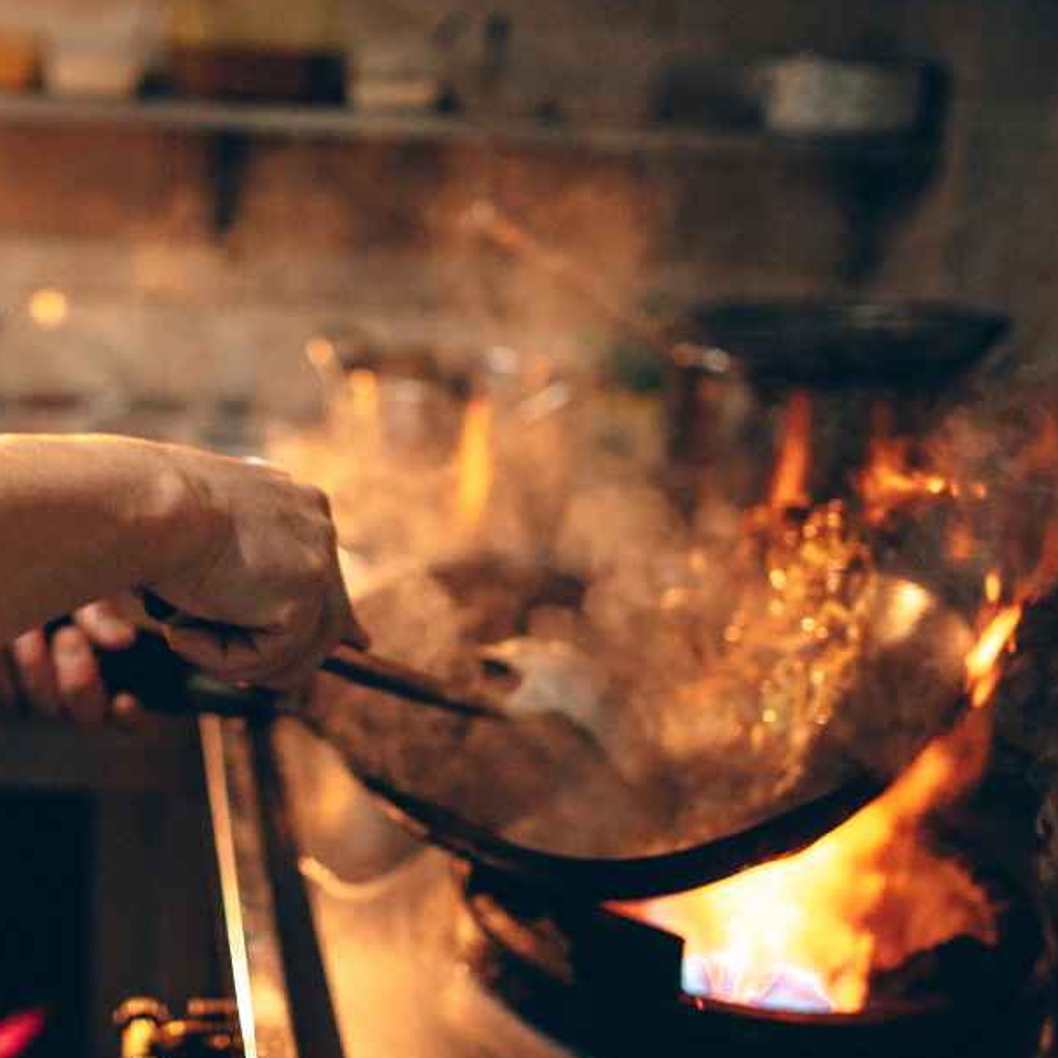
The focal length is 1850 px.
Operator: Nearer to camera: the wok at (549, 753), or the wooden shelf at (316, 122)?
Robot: the wok
